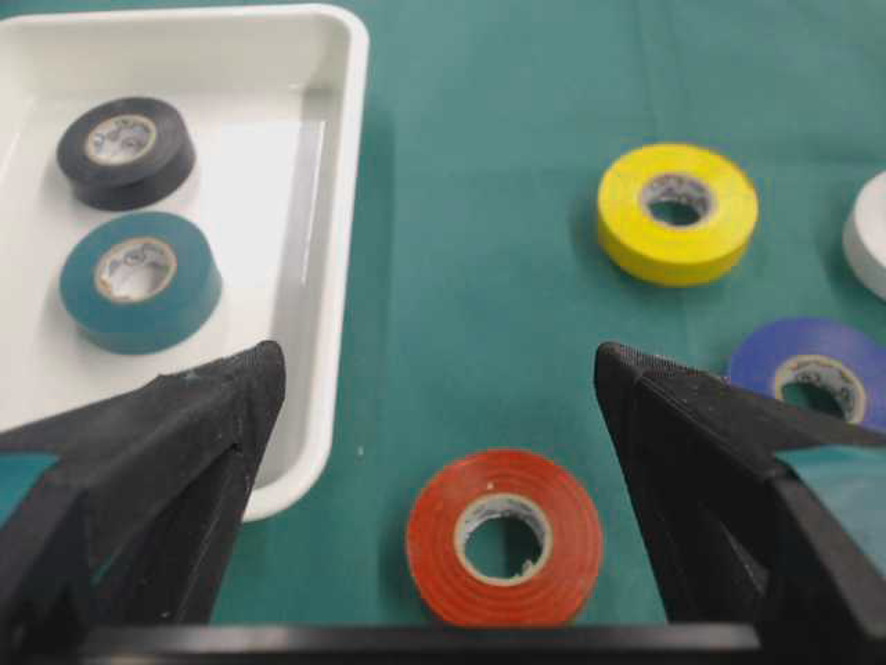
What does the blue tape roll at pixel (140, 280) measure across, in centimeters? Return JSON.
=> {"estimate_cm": 6.9}
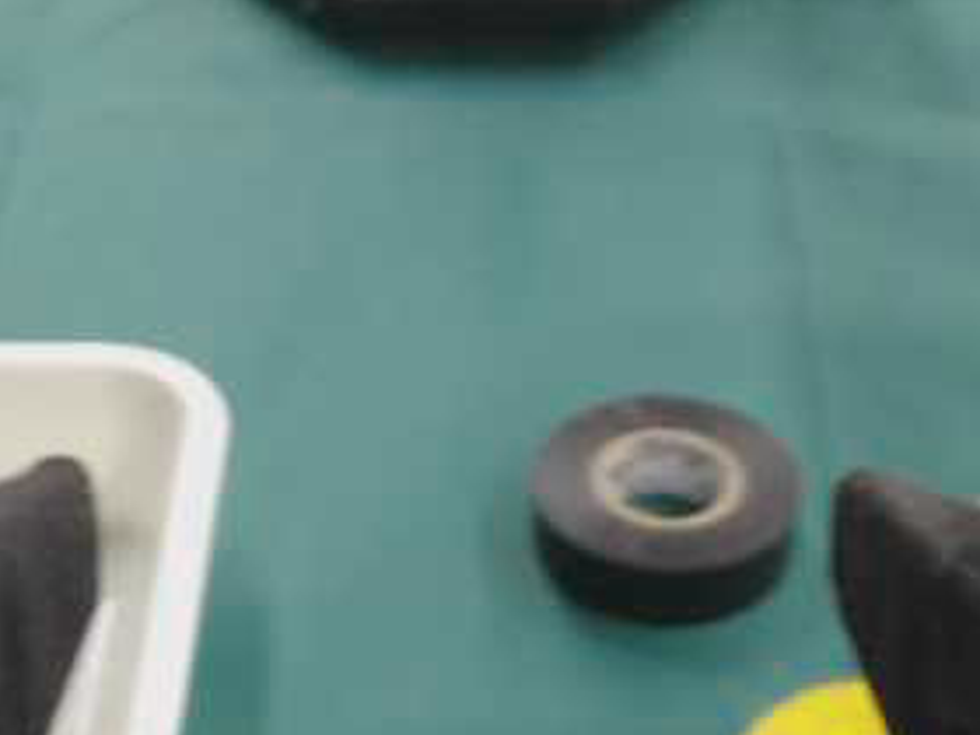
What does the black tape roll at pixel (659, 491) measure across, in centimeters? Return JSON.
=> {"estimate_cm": 6.3}
